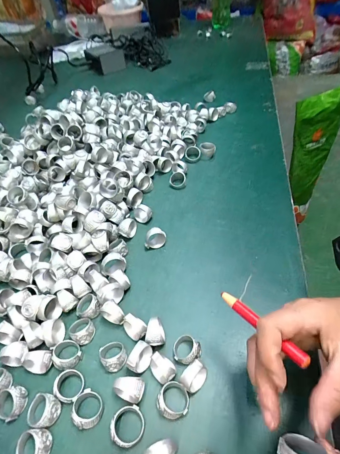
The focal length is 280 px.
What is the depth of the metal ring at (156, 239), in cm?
34.8
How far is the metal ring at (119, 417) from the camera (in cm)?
22.7
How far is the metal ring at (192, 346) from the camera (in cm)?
26.1
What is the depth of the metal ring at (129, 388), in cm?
24.0
